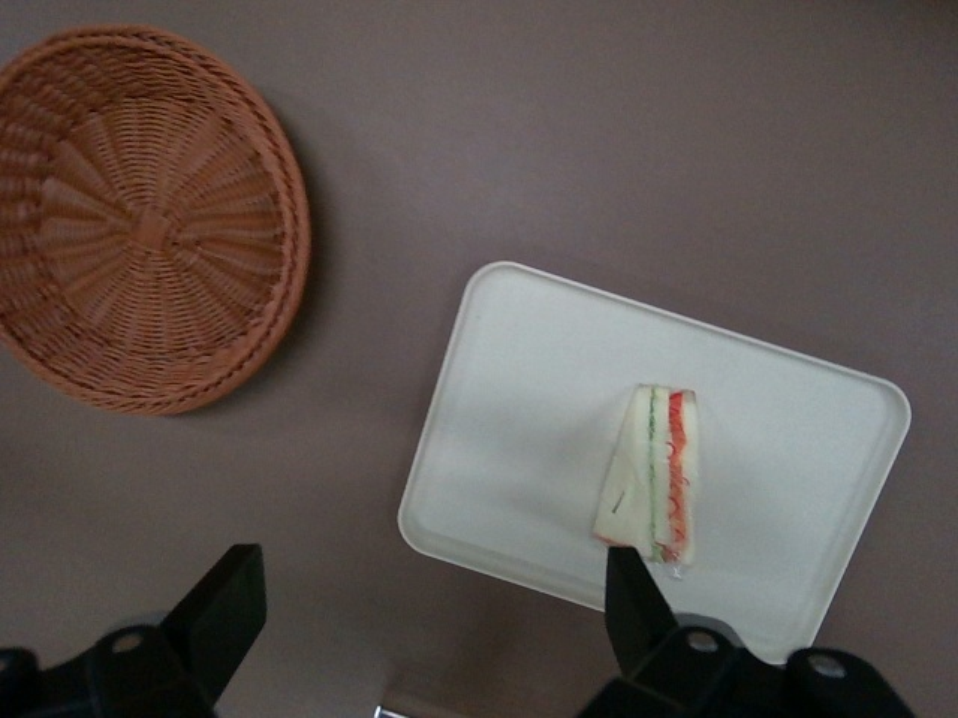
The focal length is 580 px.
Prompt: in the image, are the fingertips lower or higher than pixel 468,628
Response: The fingertips are higher in the image.

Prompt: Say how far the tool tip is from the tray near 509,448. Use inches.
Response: Distance from the claw tips to the tray near 509,448 is estimated at 13.3 in.

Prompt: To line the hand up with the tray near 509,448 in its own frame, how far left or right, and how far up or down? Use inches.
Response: The in-plane displacement from the gripper axis to the tray near 509,448 amounts to 1.4 in right and 2.9 in down.

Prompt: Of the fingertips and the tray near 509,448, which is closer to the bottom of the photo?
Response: The fingertips are nearer the bottom of the photo than the tray near 509,448.

